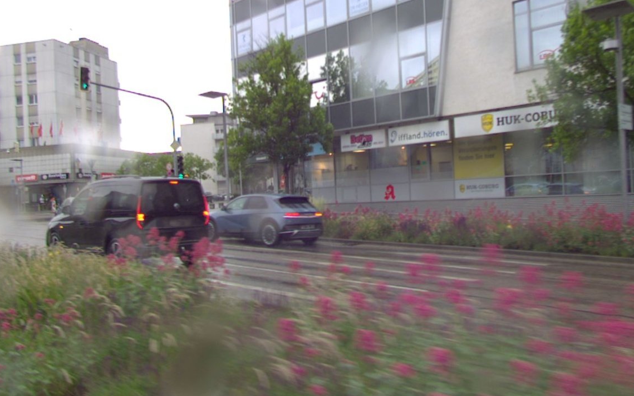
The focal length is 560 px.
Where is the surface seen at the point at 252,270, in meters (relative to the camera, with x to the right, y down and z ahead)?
(-1.20, 1.32, 10.37)

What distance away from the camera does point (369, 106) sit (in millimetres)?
28630

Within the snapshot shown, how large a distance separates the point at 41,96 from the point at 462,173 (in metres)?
70.3

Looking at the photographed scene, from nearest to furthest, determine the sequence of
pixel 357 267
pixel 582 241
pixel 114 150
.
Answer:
1. pixel 357 267
2. pixel 582 241
3. pixel 114 150

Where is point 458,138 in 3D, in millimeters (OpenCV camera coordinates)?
(6996, -2855, 27358)

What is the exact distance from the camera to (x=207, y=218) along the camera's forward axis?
11073 mm

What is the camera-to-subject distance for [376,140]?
2881cm

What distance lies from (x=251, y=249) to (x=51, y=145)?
73.4 m

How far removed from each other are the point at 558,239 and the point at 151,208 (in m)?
9.63

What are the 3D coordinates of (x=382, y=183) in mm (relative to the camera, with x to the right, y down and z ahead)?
(3608, -787, 30726)

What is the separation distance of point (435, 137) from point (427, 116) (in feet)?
3.36

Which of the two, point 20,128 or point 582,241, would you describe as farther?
point 20,128

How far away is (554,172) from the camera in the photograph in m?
24.3

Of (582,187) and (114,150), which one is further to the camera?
(114,150)

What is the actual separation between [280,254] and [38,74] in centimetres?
7806

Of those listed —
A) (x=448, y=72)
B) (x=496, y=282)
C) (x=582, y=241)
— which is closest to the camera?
(x=496, y=282)

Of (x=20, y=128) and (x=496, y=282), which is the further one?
(x=20, y=128)

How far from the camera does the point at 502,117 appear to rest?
24.1m

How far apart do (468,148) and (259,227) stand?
13.9 m

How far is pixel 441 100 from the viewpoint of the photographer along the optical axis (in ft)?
84.6

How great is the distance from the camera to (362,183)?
104ft

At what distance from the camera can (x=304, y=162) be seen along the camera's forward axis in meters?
35.0

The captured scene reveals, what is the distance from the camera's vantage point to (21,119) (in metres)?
79.5
